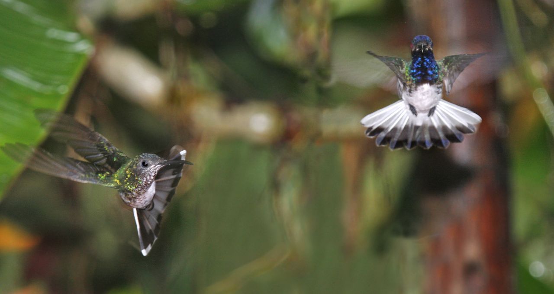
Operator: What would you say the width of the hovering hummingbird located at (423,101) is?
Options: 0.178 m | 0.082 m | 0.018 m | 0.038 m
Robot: 0.082 m
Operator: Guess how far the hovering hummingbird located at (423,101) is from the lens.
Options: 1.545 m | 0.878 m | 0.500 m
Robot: 0.500 m
